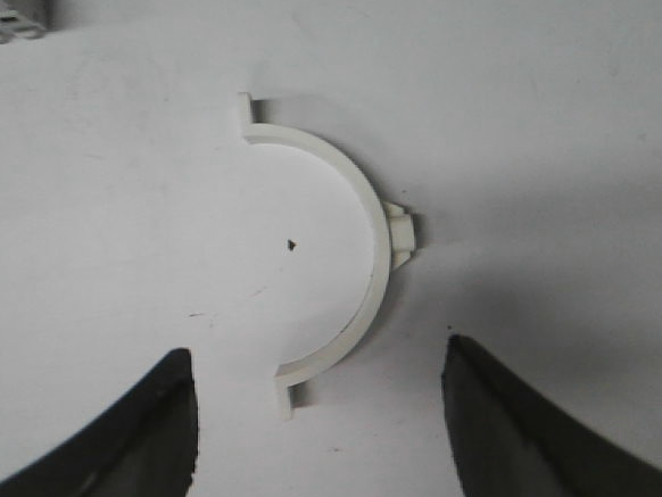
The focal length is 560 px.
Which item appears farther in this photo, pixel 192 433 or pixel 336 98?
pixel 336 98

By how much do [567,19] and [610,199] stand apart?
0.299ft

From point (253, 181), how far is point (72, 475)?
8.53 inches

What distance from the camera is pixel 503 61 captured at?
0.279 meters

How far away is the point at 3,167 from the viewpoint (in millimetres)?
278

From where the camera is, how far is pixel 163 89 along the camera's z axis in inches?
10.96

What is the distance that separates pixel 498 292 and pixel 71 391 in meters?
0.217

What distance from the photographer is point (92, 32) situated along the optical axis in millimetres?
278

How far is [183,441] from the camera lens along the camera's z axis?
0.100 meters

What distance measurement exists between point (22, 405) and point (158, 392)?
23.1 centimetres

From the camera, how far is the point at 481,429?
9.5 centimetres

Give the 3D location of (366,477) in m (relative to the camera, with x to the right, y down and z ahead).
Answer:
(0.017, 0.112, 0.280)

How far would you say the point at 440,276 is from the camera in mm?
280

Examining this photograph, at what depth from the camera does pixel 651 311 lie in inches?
11.03

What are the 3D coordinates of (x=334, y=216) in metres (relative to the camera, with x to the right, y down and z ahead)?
(0.002, -0.016, 0.279)

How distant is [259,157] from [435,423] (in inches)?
6.19

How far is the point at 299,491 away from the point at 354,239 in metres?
0.127

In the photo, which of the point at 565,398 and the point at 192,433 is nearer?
the point at 192,433

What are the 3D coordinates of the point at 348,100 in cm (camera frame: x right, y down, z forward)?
(0.9, -7.4, 27.8)

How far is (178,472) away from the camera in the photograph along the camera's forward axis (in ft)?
0.321
